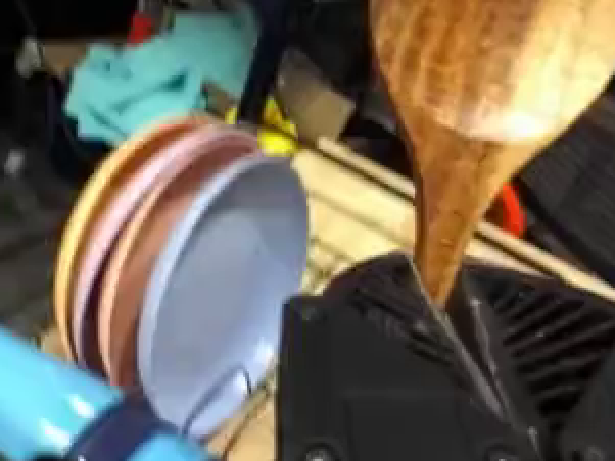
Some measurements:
- dist the spot at (x=78, y=427) to the spot at (x=144, y=33)? Report lengths in centimeters.
- 221.2 cm
- dist the spot at (x=97, y=115) to the spot at (x=223, y=455)? Report lengths in centimeters.
- 168.0 cm
- dist the spot at (x=31, y=86) to the spot at (x=319, y=186)? Report lengths in centimeters.
- 169.3 cm
